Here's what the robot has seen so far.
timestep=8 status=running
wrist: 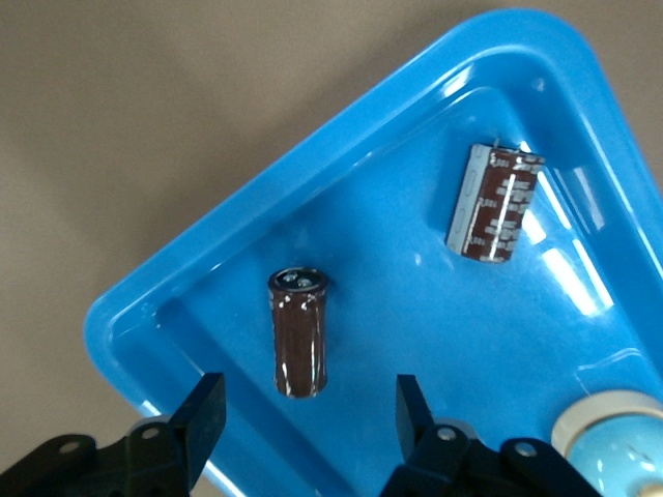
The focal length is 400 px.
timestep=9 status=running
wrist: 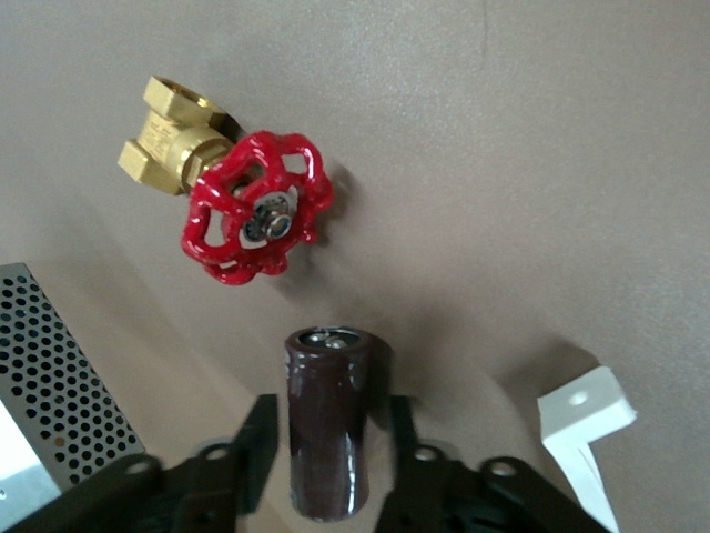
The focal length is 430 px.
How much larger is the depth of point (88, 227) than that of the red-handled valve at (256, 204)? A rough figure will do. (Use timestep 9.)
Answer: 68 mm farther.
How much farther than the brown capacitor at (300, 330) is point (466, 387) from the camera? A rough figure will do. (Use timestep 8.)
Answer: It's 35 mm deeper.
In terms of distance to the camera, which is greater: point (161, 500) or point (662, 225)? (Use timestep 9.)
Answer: Point (662, 225) is deeper.
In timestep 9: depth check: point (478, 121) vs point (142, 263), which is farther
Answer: Point (142, 263) is further away.
